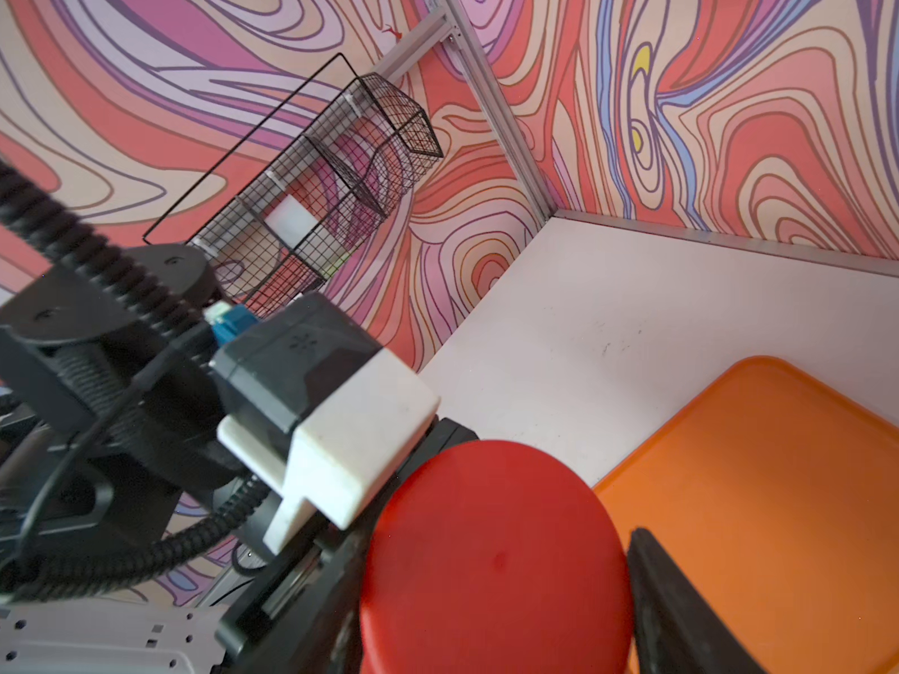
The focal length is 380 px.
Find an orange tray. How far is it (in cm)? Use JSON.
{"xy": [835, 537], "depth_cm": 31.3}
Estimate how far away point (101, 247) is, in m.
0.095
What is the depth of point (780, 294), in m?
0.460
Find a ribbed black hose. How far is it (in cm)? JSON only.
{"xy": [139, 569], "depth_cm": 12.0}
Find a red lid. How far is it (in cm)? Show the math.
Location: (495, 588)
Endpoints: (368, 557), (624, 557)
Apparent span = 624 - 368 = 256 px
Physical span ≈ 5.7 cm
Distance = focal length * physical span / apparent span = 380 * 5.7 / 256 = 8.5 cm
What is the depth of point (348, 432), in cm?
8.8
